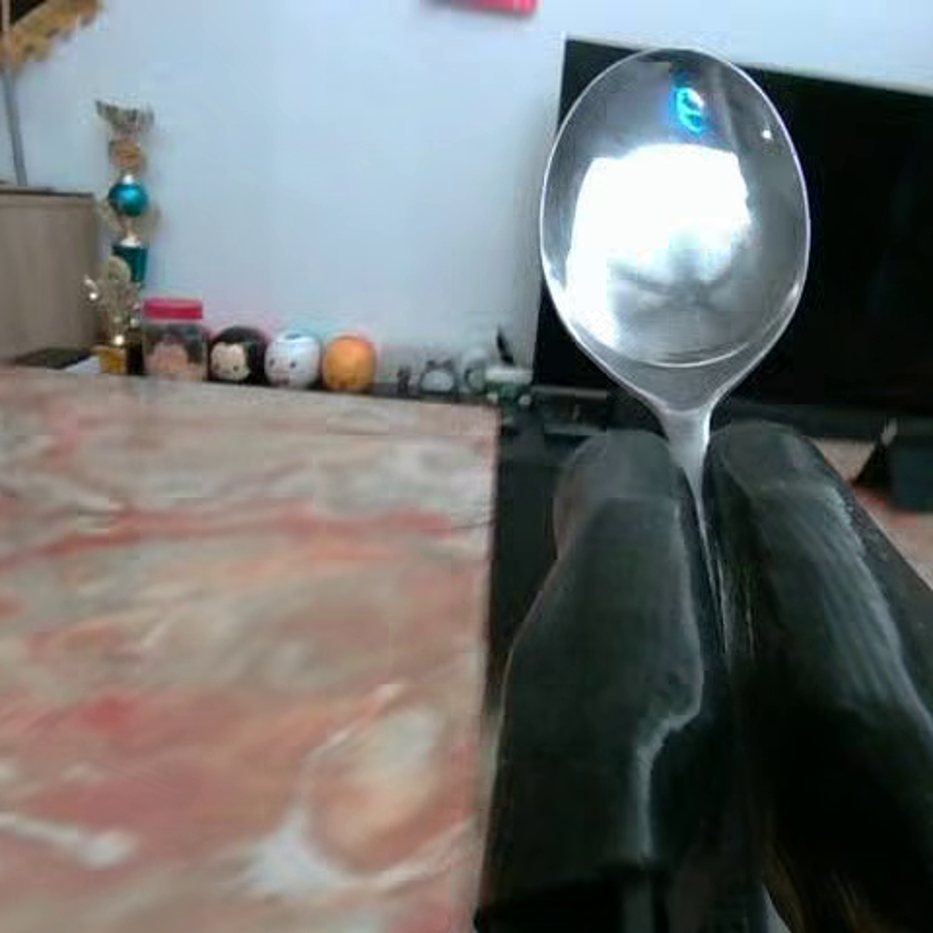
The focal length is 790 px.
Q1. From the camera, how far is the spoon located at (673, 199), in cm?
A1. ~11.5 centimeters

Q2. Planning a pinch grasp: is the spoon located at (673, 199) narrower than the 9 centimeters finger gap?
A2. yes

